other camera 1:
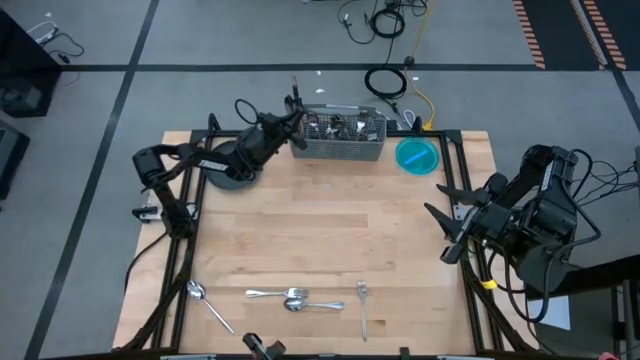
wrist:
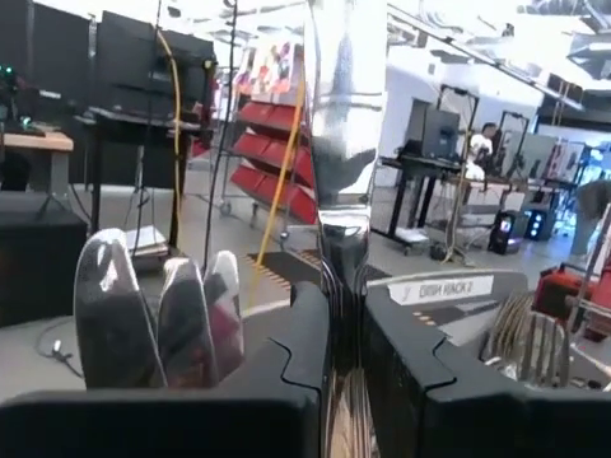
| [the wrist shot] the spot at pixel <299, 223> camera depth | 12 feet |
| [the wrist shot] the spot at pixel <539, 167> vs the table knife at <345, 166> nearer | The table knife at <345, 166> |
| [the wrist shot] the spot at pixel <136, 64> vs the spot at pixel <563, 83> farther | The spot at pixel <563, 83> |
